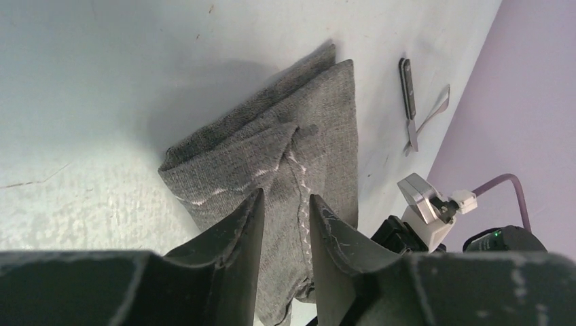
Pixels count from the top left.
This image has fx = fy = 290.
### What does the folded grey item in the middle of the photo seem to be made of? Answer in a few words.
Felt-like fabric

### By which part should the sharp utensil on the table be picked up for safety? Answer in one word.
Handle

### I'd like the distance from the camera to the surface at 221,134. Give it in centimetres. No need to be exact. Say it as you would aloud.
Seventeen centimetres.

### What's the depth of the surface at 124,68 in this frame? Give it in centimetres. No need to be exact. Say it as you would aloud.
Twelve centimetres.

### Need the farther of the dark-handled knife located at 407,89 and the silvery fork located at 445,104 from the camera.
The silvery fork.

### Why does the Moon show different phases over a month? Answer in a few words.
We see changing amounts of its sunlit side

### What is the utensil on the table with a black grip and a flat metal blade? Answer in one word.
Knife

### Let me check the distance from the silvery fork located at 445,104 to the dark-handled knife located at 407,89. Give it in centimetres. No need to be exact. Say it as you would aloud.
Twenty centimetres.

